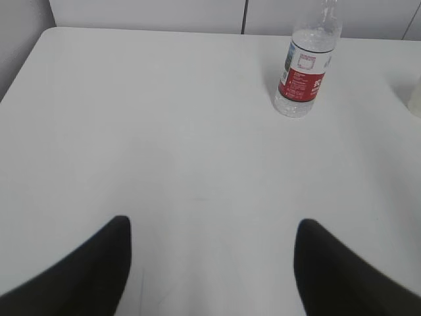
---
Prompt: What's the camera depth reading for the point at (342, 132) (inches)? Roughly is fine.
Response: 20

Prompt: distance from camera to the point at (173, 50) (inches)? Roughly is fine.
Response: 25

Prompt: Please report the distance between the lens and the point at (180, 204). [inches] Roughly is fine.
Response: 16

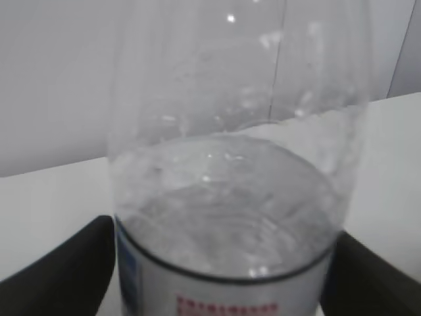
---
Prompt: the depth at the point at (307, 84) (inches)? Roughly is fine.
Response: 22

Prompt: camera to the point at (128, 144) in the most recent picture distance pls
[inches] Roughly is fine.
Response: 15

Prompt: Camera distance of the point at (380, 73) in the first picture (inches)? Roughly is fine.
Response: 25

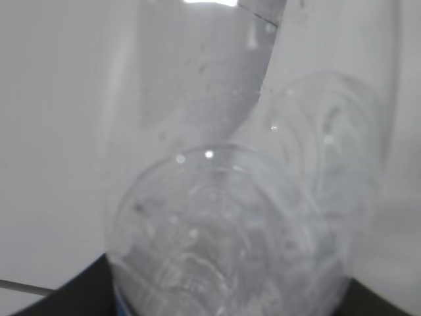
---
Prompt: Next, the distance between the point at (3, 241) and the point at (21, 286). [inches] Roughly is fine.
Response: 2

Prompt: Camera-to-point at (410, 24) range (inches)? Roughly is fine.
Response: 9

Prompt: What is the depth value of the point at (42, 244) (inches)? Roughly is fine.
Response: 13

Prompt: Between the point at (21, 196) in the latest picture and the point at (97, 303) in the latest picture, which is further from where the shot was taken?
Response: point at (21, 196) in the latest picture

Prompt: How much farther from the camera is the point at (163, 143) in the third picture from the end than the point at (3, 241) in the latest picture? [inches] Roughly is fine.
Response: 6

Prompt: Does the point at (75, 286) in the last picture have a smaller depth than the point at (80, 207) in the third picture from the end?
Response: yes

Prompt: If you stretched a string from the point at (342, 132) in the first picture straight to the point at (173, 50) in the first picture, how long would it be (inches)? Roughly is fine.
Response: 14

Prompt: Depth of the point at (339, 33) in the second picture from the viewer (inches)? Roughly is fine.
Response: 21

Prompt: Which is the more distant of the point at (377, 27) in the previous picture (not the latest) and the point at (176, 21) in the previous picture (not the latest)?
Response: point at (377, 27) in the previous picture (not the latest)

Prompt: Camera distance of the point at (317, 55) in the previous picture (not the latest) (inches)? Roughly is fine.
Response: 21

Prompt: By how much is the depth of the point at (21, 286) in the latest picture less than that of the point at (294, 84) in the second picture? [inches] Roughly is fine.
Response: 8

